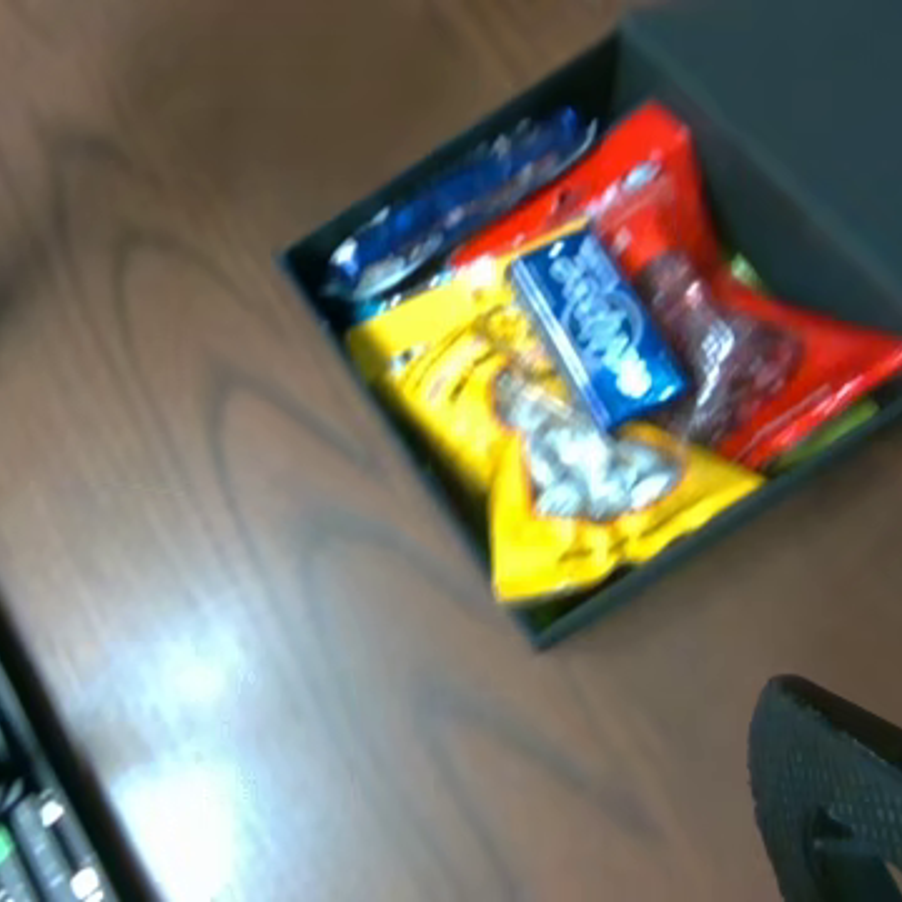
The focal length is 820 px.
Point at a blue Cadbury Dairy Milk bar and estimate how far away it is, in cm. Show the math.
Position in the image: (605, 339)
Endpoints: (546, 246), (648, 412)
Apparent span = sqrt((648 - 546)^2 + (412 - 246)^2) = 195 px
Actual span: about 7.6 cm
Distance from the camera = focal length * actual span / apparent span = 820 * 7.6 / 195 = 32.0 cm
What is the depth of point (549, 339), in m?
0.315
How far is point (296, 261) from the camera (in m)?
0.362
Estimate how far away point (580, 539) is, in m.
0.300
